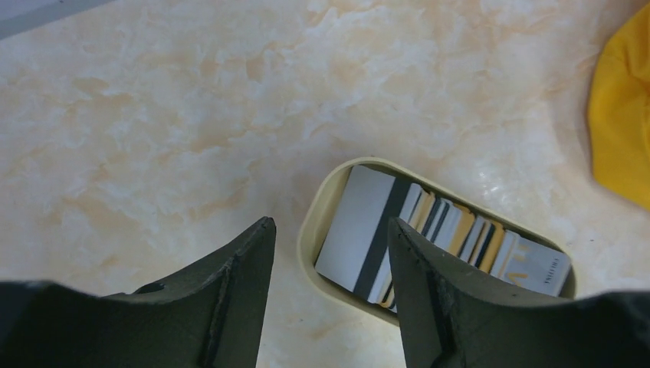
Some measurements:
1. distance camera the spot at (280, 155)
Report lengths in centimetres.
About 25.9 centimetres.
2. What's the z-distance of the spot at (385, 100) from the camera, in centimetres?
The depth is 25.7 centimetres.
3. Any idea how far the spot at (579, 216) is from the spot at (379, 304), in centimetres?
It comes to 17.3 centimetres.
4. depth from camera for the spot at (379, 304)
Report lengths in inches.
Around 9.2 inches.
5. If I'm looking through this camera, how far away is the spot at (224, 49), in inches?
About 10.2 inches.
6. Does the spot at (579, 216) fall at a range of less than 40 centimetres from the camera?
Yes
